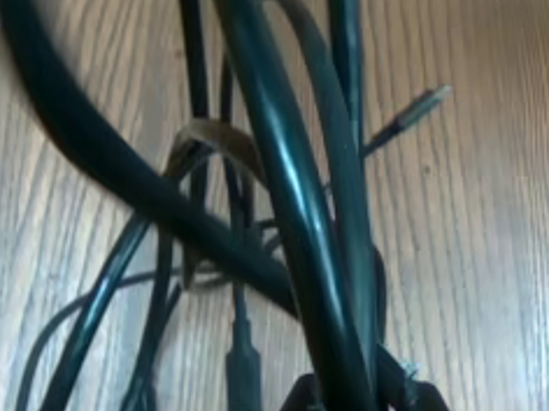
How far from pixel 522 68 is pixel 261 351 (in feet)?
0.787

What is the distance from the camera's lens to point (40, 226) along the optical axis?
41.0cm

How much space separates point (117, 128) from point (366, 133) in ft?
0.458

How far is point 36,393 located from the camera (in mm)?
388

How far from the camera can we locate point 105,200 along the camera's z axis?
0.416m

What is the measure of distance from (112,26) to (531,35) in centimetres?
26.2

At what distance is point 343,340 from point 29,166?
36.1 cm

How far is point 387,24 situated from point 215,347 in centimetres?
22.0

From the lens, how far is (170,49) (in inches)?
17.54

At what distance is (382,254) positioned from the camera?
0.422 m

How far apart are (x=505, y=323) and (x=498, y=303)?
0.012 metres

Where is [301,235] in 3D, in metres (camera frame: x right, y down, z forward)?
(0.003, 0.003, 0.085)

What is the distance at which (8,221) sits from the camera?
410mm

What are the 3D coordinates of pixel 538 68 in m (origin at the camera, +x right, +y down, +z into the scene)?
(0.171, -0.089, 0.467)

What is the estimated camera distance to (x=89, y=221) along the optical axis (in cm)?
41.3

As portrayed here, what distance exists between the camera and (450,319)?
416 millimetres

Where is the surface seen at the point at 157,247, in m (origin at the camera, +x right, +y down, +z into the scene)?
(-0.059, 0.021, 0.412)

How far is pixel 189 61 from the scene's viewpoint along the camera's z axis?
0.443 meters
